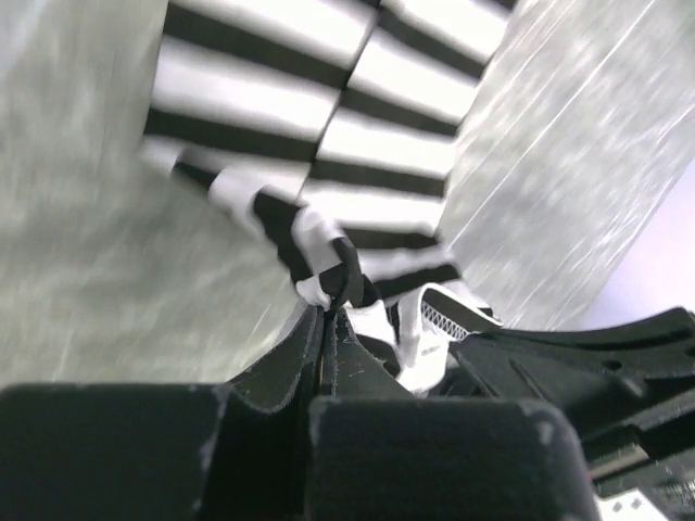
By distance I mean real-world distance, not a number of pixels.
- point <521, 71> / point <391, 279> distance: 18 cm.
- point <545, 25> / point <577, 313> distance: 51 cm.
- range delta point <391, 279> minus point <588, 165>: -18 cm.
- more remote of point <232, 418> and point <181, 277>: Point <181, 277>.
